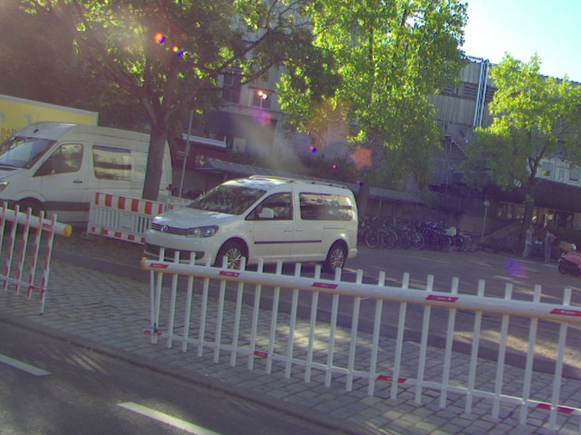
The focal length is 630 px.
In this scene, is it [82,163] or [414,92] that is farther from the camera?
[414,92]

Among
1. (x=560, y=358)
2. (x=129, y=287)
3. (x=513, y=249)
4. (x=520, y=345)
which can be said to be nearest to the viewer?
(x=560, y=358)

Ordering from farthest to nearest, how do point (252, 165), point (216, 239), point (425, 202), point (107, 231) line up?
point (425, 202) > point (252, 165) > point (107, 231) > point (216, 239)

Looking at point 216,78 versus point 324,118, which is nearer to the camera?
point 216,78

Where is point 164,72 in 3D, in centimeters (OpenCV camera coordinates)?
(-292, -334, 1590)

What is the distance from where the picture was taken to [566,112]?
32.1 m

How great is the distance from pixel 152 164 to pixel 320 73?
4.28 metres

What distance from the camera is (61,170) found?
51.4ft

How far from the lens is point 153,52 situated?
15.6 metres

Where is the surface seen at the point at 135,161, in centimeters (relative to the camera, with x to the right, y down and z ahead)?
(-389, -140, 1729)

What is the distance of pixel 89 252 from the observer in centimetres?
1319

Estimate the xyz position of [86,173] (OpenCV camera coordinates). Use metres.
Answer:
(-4.72, -1.00, 16.06)

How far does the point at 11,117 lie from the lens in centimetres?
2044

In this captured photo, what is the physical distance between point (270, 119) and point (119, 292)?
44.7 metres

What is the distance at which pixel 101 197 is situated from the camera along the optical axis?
579 inches

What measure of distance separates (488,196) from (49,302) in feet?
155

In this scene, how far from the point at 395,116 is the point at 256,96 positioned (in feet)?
96.7

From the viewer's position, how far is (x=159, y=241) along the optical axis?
11360 mm

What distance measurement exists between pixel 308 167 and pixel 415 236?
22.1 meters

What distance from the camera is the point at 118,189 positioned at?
55.2ft

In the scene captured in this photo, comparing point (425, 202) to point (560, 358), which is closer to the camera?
point (560, 358)

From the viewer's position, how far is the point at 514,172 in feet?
104

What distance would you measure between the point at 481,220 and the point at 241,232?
39895mm
